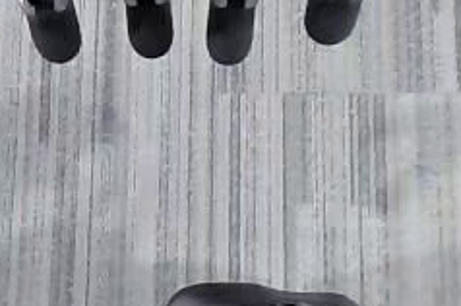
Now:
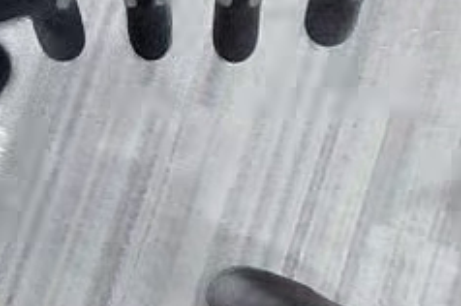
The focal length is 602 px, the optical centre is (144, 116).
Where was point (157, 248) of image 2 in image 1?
[103, 297]
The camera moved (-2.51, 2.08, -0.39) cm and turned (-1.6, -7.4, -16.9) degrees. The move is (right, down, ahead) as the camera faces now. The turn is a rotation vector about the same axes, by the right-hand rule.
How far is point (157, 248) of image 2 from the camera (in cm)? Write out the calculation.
Match in image 1: (103, 297)
Lens distortion: small
Corrected for the turn = (103, 297) rotated by (1.6, 7.4, 16.9) degrees = (132, 270)
Shift in x = 132 - 157 = -25 px
Pixels from centre = 132 - 144 = -12 px
Depth = (focal length × move right - pixels from centre × move ahead) / shift = (602 × (-2.51) - (-12) × (-0.39)) / (-25) = (-1511.02 - 4.68) / (-25) = -1515.7 / (-25) = 60.6 cm
